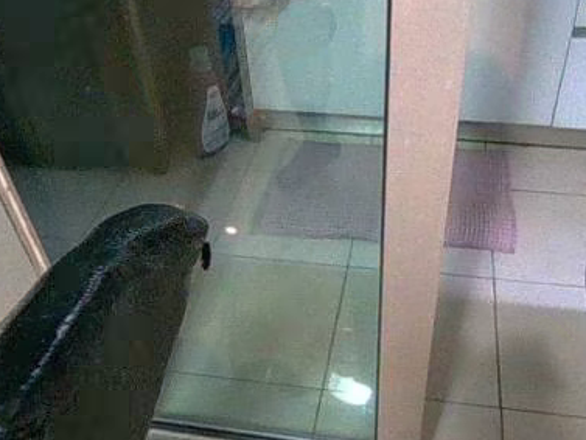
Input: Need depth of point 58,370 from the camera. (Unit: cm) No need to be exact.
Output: 7 cm
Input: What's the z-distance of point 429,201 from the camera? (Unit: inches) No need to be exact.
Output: 21 in
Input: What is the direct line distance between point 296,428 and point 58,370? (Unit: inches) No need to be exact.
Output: 34 in
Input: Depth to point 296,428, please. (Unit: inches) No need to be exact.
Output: 35 in
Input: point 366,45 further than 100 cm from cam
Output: No
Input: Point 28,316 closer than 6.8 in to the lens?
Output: Yes
